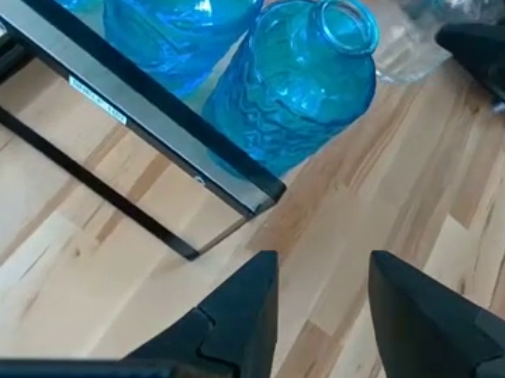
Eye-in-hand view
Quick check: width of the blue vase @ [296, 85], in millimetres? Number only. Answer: 56
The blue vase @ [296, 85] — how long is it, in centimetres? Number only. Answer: 8.4
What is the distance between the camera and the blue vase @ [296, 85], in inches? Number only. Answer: 7.3
